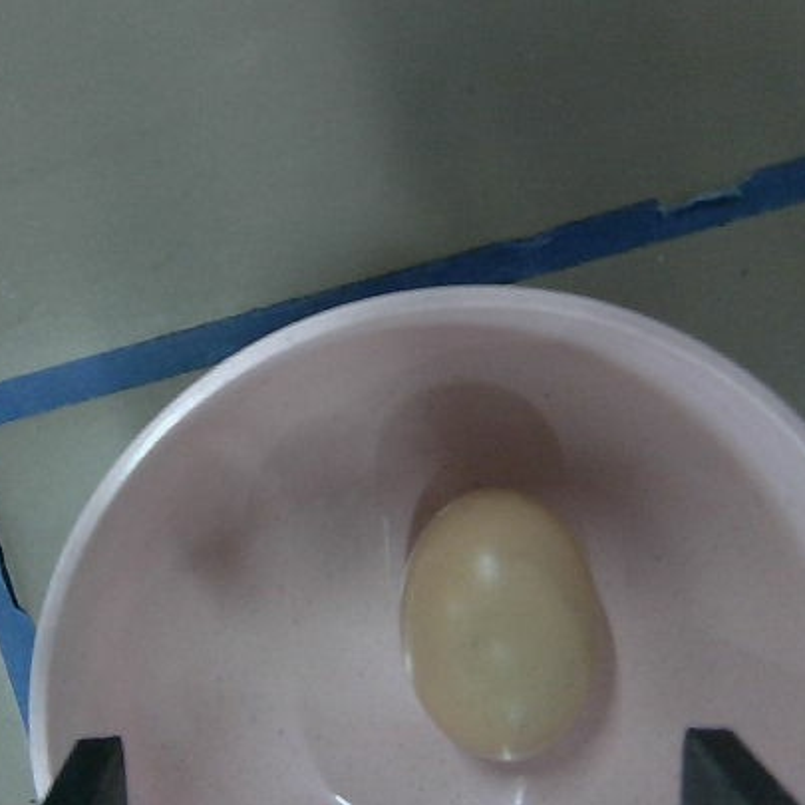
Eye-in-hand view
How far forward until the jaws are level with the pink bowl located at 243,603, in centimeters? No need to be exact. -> About 5 centimeters.
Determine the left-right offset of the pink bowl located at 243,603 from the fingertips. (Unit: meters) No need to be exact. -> Best guess: 0.03 meters left.
